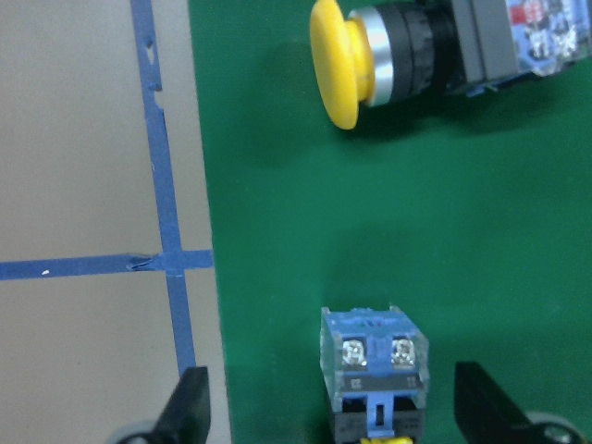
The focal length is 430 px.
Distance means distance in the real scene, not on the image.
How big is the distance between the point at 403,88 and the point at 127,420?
230 millimetres

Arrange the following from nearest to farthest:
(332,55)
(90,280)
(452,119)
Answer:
(332,55) → (452,119) → (90,280)

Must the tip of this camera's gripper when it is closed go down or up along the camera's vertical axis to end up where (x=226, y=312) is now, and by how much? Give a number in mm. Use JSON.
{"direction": "up", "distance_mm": 24}

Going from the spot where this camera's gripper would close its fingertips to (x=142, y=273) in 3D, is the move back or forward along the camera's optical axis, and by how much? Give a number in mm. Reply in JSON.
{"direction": "forward", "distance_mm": 68}

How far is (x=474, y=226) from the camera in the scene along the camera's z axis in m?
0.16

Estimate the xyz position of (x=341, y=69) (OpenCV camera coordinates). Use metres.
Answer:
(0.013, -0.046, 0.129)

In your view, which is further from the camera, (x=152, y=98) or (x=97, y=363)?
(x=97, y=363)

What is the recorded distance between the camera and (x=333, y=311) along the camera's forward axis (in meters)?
0.16

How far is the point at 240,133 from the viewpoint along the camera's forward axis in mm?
151

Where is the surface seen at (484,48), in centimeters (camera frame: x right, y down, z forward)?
(5.4, -5.0, 12.4)

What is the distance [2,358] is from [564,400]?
280mm

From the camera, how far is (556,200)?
0.518 feet

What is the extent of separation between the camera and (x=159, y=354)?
23.7 centimetres

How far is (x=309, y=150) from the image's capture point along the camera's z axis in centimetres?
15.3

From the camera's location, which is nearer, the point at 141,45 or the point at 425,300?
the point at 425,300

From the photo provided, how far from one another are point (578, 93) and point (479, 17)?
57 millimetres

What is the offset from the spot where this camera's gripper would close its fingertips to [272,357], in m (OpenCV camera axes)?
(-0.021, -0.006, 0.003)

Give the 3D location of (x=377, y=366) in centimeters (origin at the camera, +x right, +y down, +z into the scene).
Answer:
(2.6, 4.8, 14.1)

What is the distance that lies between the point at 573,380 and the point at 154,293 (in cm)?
19.7

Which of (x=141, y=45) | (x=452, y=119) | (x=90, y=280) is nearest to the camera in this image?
(x=452, y=119)

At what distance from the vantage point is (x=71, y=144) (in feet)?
0.72

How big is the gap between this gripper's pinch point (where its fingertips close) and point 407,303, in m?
0.04

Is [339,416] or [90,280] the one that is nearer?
[339,416]

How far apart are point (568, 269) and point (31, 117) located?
25.3 cm

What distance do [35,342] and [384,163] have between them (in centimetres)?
21.3

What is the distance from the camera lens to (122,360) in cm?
23.8

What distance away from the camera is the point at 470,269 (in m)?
0.16
